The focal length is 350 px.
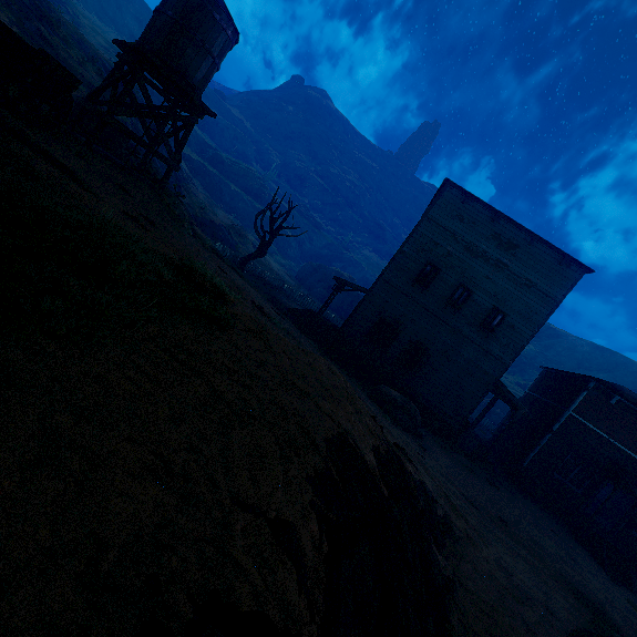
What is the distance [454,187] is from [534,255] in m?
5.26

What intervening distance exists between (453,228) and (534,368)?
164 feet

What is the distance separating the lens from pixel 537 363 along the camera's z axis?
60090 millimetres

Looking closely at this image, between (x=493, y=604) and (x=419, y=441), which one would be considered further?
(x=419, y=441)

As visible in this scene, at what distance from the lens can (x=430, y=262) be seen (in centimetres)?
1893

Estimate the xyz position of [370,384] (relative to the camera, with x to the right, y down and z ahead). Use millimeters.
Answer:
(2728, 3498, 19263)

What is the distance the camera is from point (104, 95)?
21.9m

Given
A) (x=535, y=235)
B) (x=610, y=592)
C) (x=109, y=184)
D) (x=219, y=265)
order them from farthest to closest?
(x=535, y=235) > (x=610, y=592) > (x=219, y=265) > (x=109, y=184)

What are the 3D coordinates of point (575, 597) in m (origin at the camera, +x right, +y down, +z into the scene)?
(7.57, 8.23, 11.18)

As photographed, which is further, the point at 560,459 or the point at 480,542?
the point at 560,459

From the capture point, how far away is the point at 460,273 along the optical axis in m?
18.8

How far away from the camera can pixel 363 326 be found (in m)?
19.6

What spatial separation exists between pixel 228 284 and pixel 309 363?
20.7 feet

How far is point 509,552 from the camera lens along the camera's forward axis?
1078 centimetres

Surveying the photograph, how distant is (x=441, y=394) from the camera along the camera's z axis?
19.2 meters

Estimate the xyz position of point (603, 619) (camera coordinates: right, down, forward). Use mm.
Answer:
(8164, 8642, 10940)

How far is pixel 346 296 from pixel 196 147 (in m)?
40.5

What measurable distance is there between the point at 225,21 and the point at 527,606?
1847 cm

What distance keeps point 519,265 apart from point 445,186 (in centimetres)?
549

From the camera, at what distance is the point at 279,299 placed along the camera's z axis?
85.1 ft

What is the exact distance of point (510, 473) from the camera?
826 inches

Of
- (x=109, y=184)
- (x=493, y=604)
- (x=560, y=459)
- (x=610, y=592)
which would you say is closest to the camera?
(x=493, y=604)

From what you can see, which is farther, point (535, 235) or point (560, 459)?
point (560, 459)
